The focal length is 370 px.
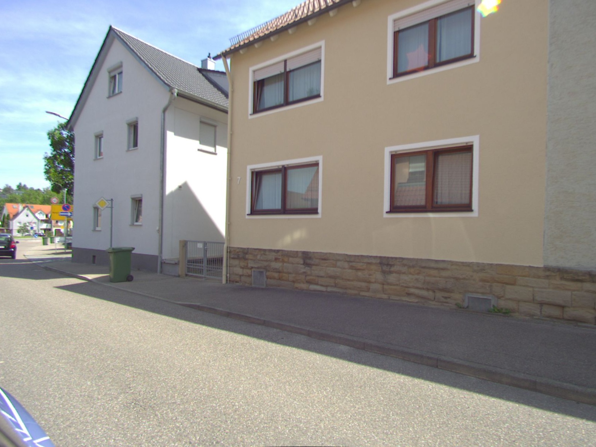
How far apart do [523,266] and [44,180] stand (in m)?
24.4

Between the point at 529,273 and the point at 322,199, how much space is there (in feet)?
14.9

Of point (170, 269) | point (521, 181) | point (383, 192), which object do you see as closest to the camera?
point (521, 181)

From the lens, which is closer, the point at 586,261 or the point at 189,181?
the point at 586,261

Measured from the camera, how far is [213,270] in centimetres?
1422

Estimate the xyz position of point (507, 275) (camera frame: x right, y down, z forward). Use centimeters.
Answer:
(363, 88, 635)

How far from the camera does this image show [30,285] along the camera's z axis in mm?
11737

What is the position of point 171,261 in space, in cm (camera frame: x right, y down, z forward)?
(-464, 137, 1376)

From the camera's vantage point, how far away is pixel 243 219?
10.8m

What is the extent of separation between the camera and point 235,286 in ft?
35.8

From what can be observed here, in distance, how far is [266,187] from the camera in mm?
10808

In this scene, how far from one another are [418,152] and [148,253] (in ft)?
35.0

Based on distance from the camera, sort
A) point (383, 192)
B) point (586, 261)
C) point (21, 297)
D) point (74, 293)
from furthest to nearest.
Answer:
point (74, 293) > point (21, 297) > point (383, 192) > point (586, 261)

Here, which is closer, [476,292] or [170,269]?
[476,292]

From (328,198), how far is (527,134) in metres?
4.24

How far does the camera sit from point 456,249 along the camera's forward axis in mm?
6990

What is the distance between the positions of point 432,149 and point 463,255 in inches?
83.6

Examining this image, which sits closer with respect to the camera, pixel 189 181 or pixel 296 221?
pixel 296 221

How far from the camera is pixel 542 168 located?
20.1 ft

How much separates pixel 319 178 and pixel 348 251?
7.03ft

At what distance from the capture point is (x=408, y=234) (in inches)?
298

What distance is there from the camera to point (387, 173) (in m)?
7.93

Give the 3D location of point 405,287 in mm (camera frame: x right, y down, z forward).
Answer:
(2173, 1252, 7493)
